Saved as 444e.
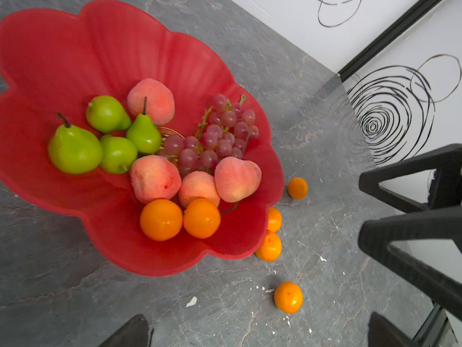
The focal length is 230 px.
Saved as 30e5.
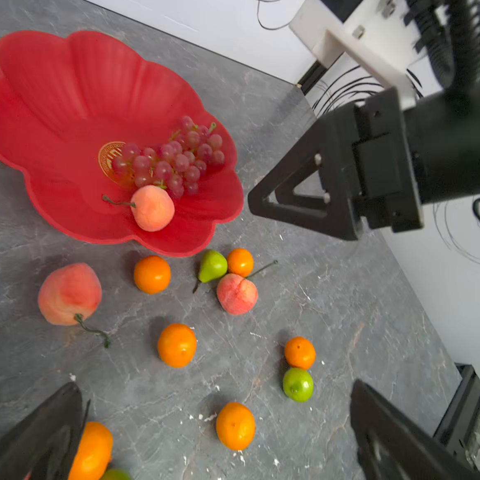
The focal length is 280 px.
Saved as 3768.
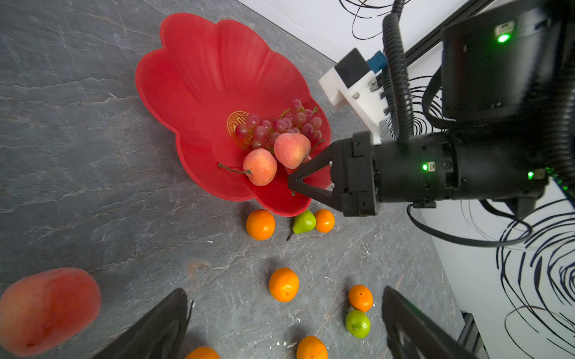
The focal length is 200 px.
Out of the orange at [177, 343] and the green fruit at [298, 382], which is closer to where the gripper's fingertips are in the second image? The orange.
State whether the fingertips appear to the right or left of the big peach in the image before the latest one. Left.
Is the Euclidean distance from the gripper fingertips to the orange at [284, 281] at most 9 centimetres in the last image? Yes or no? No.
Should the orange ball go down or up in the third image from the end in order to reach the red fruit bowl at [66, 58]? Up.
